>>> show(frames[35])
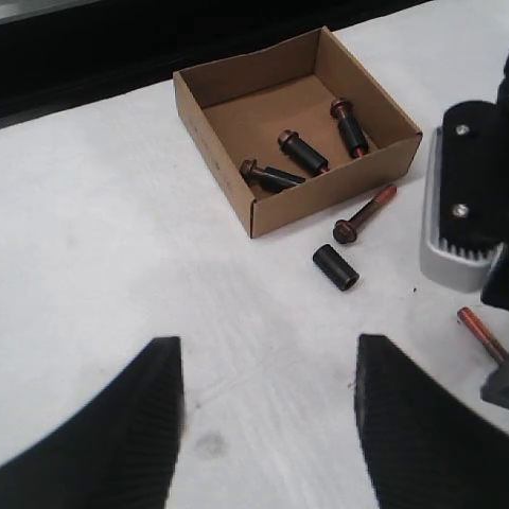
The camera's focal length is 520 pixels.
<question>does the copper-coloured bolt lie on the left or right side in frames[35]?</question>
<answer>Right.</answer>
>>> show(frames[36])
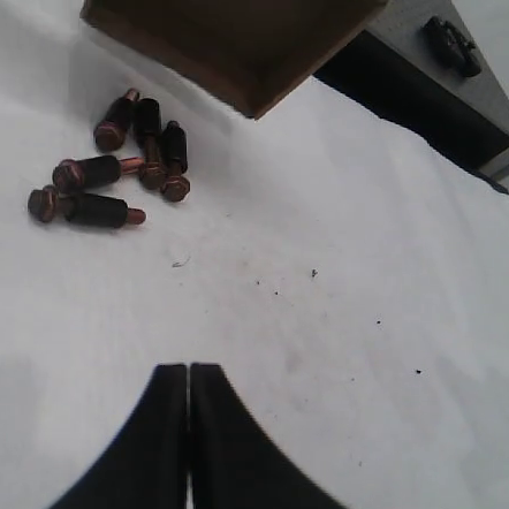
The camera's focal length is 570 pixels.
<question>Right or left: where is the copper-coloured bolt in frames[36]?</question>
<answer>Left.</answer>
